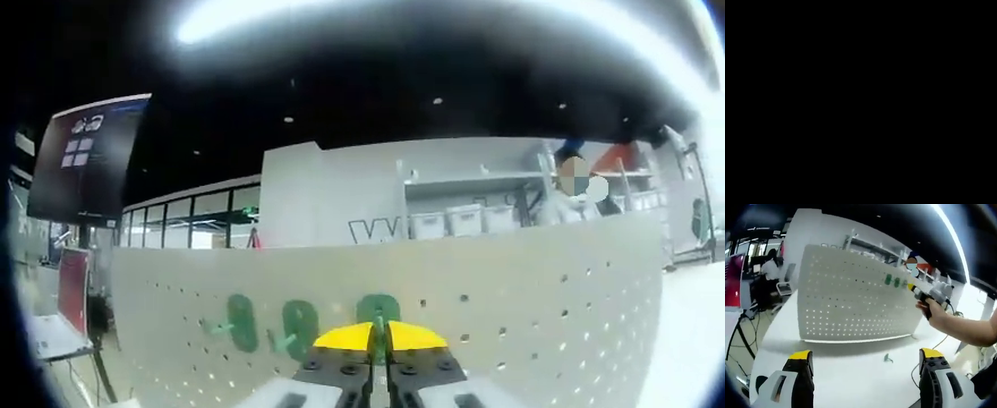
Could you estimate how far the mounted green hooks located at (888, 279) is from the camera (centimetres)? around 37.0 cm
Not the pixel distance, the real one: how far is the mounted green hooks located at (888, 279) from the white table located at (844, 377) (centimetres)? around 39.5 cm
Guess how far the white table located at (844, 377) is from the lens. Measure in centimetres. around 26.3 cm
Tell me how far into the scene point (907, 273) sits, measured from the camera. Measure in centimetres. around 39.2 cm
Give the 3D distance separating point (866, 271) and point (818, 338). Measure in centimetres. around 32.6 cm
